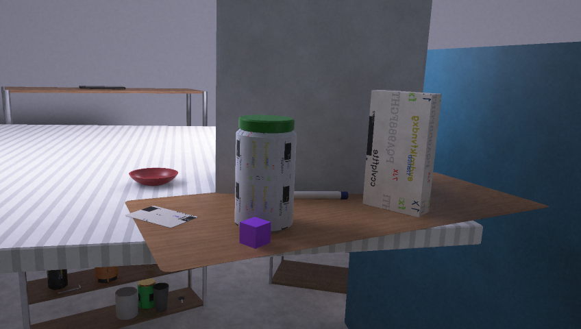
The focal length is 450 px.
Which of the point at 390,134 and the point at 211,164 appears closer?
the point at 390,134

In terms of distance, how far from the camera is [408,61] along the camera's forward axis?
29.18 inches

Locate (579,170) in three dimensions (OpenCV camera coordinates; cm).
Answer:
(49.0, 1.0, 76.1)

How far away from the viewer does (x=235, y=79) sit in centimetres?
71.0

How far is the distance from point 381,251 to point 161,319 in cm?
95.6

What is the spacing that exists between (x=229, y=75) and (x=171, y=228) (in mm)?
263

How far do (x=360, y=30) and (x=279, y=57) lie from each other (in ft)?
0.454

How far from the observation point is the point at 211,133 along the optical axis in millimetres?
1384

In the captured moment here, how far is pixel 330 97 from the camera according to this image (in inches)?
29.00

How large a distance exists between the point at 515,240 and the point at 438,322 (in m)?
0.388

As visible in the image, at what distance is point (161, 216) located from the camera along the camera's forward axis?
62.2 cm

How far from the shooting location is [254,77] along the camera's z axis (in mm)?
713

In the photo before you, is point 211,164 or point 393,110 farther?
point 211,164

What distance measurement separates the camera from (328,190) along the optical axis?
77.0cm

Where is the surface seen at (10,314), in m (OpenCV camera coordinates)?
(-1.139, 0.609, 1.829)

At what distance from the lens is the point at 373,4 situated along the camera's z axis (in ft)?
2.342

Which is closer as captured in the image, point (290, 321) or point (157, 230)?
point (157, 230)
